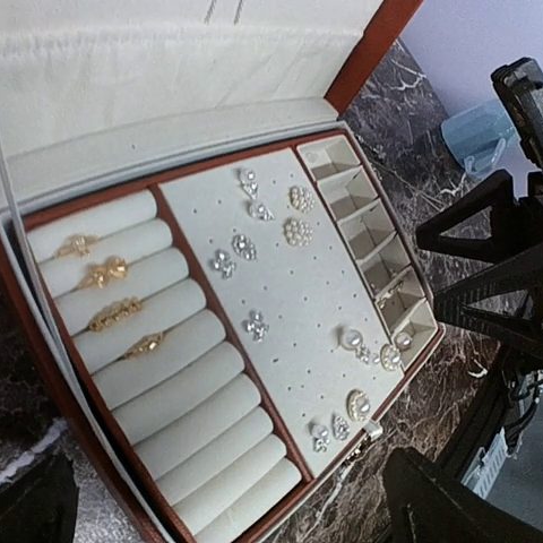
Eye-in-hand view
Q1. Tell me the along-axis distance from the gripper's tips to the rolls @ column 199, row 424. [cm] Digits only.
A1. 4.2

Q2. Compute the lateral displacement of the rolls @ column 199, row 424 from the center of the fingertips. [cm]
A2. 1.2 left

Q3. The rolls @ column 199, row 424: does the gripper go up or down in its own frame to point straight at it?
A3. down

